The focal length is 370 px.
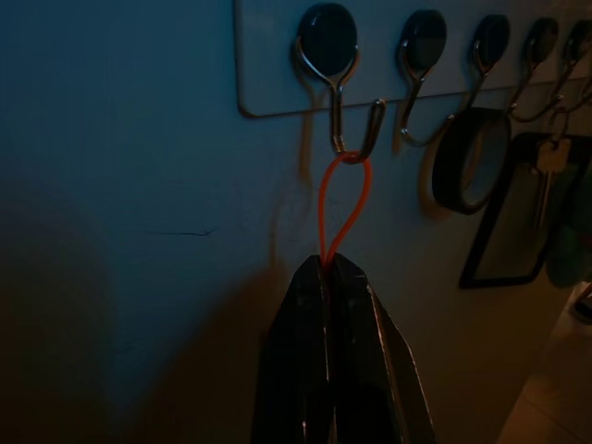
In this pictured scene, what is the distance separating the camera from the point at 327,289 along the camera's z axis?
9.3cm

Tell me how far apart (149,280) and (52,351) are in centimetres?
3.1

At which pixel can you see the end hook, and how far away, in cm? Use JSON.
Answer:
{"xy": [337, 115], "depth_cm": 11.4}

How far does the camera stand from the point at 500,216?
0.221 metres

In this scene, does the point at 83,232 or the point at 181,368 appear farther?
the point at 181,368

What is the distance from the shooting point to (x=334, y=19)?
9.8 centimetres

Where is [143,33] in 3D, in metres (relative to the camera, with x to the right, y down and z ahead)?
(-0.033, -0.042, 0.081)

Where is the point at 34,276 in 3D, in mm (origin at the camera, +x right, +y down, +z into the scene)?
(-63, 12, 89)

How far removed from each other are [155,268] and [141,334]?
0.023m

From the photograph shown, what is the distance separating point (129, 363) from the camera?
11.6 cm

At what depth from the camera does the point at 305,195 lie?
0.129 meters

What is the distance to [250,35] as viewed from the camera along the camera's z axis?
0.305 ft

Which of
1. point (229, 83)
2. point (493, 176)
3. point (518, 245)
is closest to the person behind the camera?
point (229, 83)

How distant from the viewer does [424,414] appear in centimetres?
6.4

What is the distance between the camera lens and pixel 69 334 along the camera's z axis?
10.1cm

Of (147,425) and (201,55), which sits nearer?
(201,55)
